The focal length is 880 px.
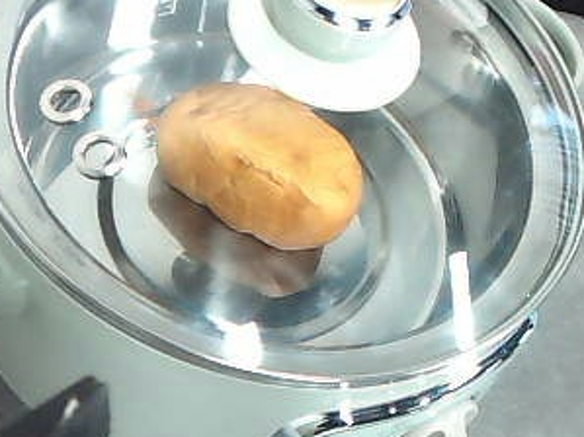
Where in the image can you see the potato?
[262, 164]

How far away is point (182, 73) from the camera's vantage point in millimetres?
412

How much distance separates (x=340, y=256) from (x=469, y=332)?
0.424 feet

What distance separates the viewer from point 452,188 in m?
0.44

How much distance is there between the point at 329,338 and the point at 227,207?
80 mm

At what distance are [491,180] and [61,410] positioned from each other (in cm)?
31.6

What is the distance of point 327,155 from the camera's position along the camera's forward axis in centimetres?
37.4

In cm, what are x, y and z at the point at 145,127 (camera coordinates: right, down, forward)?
(-6.5, -4.1, 40.4)

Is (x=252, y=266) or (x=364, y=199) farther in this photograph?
(x=364, y=199)

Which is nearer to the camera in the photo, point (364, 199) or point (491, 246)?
point (491, 246)

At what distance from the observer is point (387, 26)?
0.955ft

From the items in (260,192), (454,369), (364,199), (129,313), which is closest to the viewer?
(129,313)

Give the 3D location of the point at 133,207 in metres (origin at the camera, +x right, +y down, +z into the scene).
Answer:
(-0.071, -0.005, 0.411)

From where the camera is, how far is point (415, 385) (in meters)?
0.30

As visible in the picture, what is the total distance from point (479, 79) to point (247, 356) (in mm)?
195

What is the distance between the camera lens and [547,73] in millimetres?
381

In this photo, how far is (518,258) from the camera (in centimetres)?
33.9

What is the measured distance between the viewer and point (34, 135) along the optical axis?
0.32m
